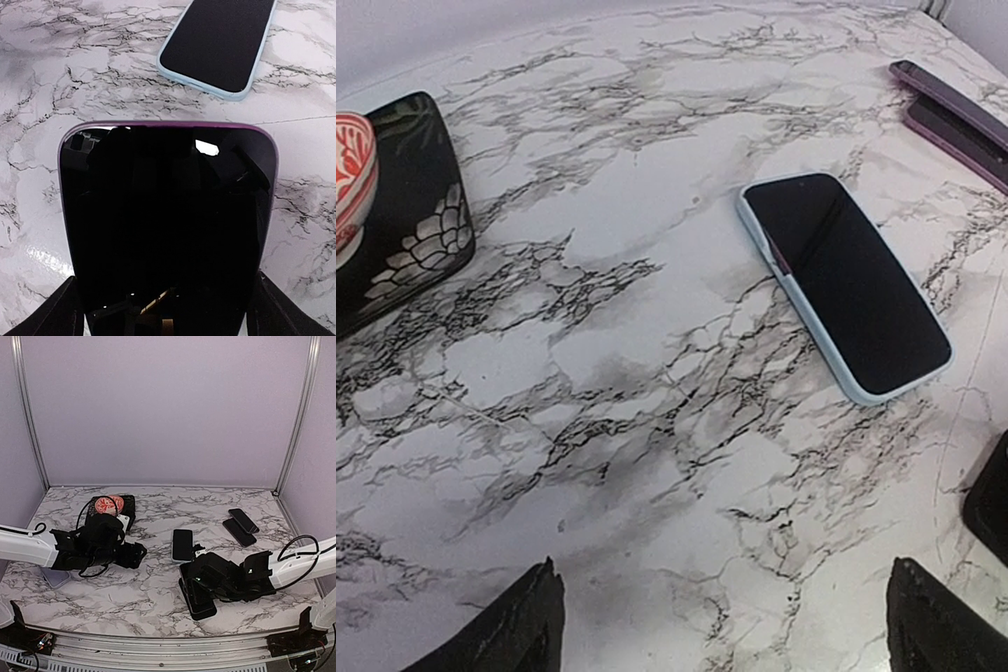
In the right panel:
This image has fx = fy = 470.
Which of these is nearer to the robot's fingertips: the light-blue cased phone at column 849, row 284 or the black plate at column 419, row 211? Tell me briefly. The light-blue cased phone.
